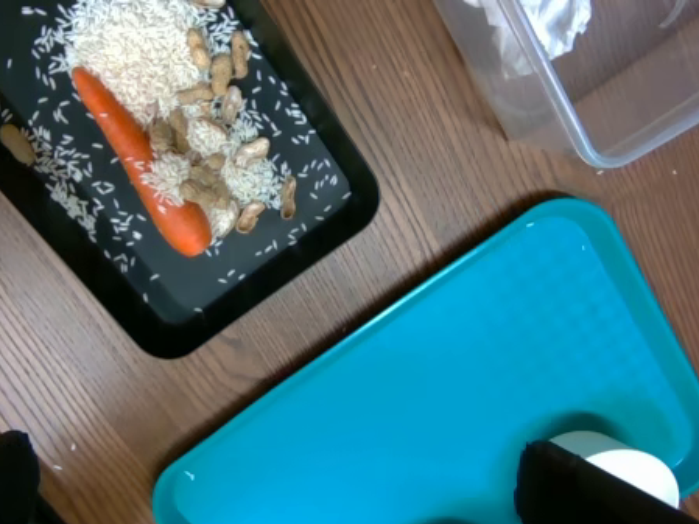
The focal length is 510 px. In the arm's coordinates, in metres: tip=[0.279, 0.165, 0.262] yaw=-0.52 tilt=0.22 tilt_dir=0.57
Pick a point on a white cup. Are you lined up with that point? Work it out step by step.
White cup: pixel (628, 464)
Spot straight below the gripper: (237, 232)
Gap right in the image ≈ 0.282 m
Gap up in the image ≈ -0.165 m
Image right, in the arm's axes = (cos(yaw), sin(yaw)) = (cos(-0.52), sin(-0.52)) = (0.868, -0.497)
Image up, in the arm's axes = (-sin(yaw), cos(yaw)) = (0.497, 0.868)
Move = gap right × image right + gap up × image up = 0.282 × (0.868, -0.497) + (-0.165) × (0.497, 0.868) = (0.163, -0.283) m
New position = tip + move = (0.279, 0.165) + (0.163, -0.283) = (0.442, -0.118) m
Length of the move = √(0.163² + (-0.283)²) = 0.327 m
Lined up (within 0.02 m)? 0.327 ≥ 0.02, so no
